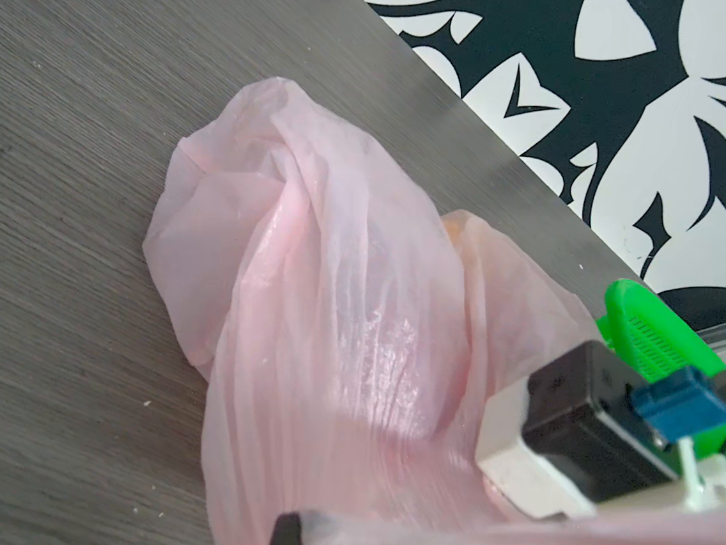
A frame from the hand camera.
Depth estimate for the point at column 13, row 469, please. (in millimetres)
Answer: ~139 mm
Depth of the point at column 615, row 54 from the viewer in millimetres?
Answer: ~597 mm
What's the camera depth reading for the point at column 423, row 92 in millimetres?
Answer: ~546 mm
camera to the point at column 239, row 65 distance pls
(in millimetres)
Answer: ~332 mm
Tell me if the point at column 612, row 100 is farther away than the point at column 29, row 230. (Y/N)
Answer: Y
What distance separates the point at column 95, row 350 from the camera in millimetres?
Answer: ~177 mm
